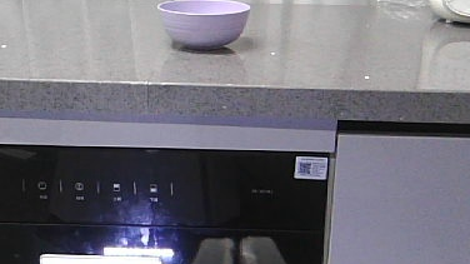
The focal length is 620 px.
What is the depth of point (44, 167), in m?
0.782
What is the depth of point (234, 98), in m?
0.723
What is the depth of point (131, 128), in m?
0.756
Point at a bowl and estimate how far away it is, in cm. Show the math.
Pixel: (196, 23)
Opposite edges: (164, 23), (244, 23)
Span in the image = 244 - 164 = 80 px
Real span ≈ 11.0 cm
Depth = focal length × real span / span in the image = 620 × 11.0 / 80 = 85.2 cm
